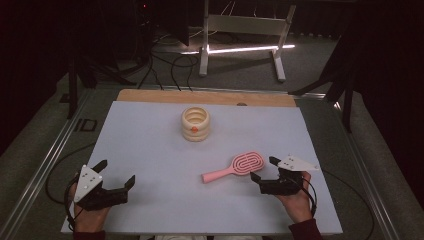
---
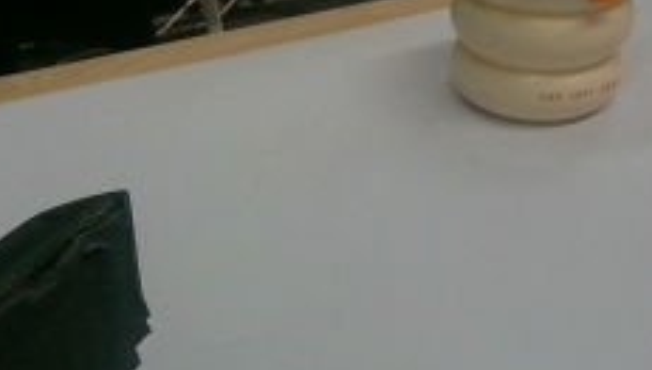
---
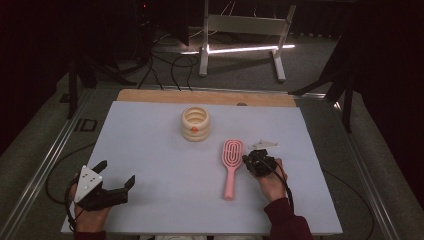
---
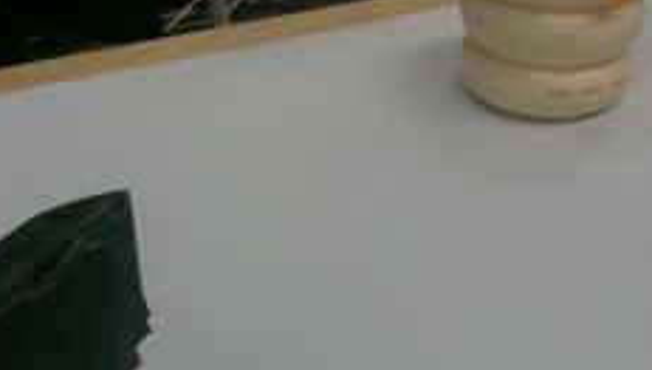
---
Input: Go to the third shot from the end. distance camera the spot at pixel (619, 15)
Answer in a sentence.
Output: It's roughly 311 millimetres from the lens.
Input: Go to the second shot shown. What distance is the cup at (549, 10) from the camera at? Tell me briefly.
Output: Maybe 301 millimetres.
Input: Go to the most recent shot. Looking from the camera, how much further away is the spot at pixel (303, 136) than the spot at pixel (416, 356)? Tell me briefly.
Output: 129 millimetres.
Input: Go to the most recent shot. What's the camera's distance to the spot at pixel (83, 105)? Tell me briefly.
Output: Roughly 398 millimetres.
